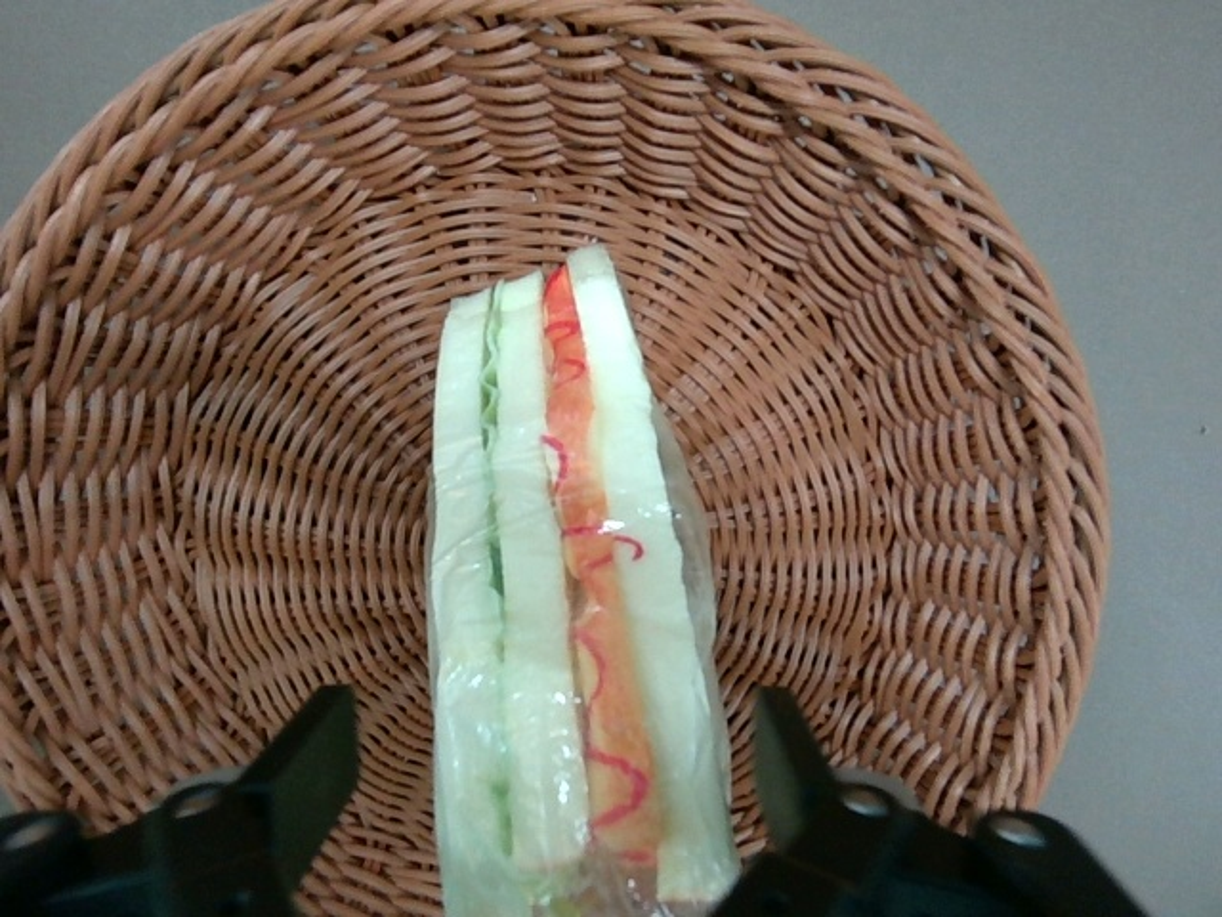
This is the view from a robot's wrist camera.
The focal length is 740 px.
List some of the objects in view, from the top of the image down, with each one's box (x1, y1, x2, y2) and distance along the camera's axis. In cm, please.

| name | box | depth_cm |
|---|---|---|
| brown wicker basket | [0, 0, 1107, 915] | 20.9 |
| wrapped sandwich | [428, 246, 739, 917] | 12.2 |

